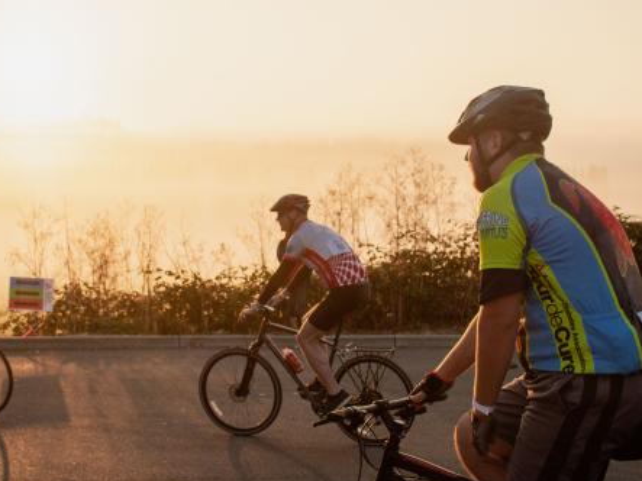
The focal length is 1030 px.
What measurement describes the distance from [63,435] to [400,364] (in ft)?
16.4

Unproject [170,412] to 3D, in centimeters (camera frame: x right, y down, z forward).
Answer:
(-141, 161, 959)

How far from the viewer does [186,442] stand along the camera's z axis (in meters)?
8.44

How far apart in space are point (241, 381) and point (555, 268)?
5996 millimetres

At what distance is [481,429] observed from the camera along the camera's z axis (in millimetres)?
3488

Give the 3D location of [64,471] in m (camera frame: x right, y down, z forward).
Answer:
(-1.86, 1.69, 7.38)

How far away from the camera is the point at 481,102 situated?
346 centimetres

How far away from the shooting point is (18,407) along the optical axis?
965cm

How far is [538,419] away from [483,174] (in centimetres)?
82

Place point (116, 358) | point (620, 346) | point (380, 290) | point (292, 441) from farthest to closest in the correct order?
point (380, 290) > point (116, 358) > point (292, 441) > point (620, 346)

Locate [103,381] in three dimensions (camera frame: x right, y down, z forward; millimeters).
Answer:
(-2362, 1541, 11061)

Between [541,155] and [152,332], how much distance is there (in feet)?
38.4

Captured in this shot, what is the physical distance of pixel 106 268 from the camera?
15.2m

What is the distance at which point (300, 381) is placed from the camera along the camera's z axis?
8.79 m

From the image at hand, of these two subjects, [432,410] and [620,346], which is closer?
[620,346]

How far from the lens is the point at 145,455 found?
793 cm

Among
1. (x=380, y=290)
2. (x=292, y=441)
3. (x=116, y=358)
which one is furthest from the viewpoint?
(x=380, y=290)

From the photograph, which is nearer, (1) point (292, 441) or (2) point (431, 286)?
(1) point (292, 441)

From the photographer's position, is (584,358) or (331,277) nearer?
(584,358)

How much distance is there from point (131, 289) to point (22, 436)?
6715 millimetres

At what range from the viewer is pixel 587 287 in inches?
127

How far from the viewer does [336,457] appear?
813 centimetres

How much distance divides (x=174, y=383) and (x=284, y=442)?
2.78 metres
